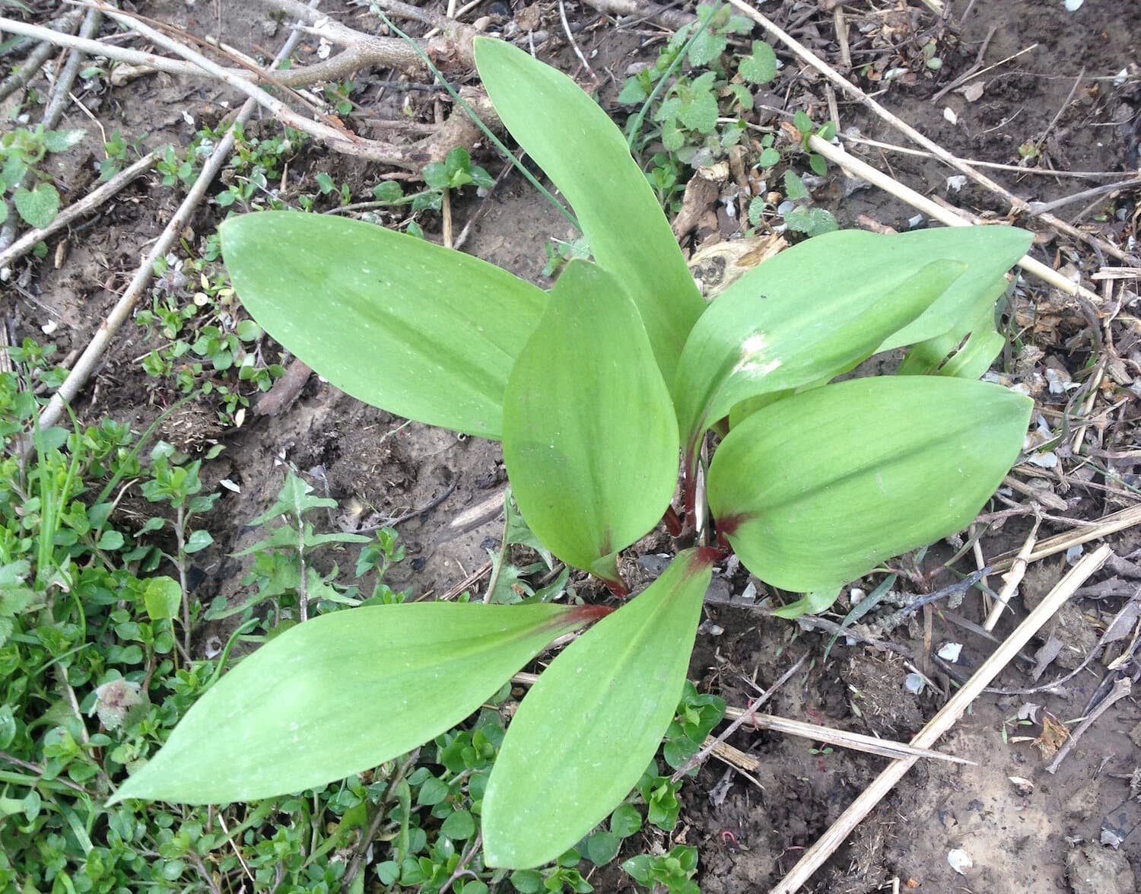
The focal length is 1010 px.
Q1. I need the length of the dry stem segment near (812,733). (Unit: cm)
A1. 16.7cm

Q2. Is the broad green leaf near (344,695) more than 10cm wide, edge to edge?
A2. no

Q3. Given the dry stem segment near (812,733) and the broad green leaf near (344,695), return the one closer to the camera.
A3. the broad green leaf

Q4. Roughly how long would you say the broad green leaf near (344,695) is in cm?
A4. 15.0cm

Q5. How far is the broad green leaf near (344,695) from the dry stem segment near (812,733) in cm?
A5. 17.2cm

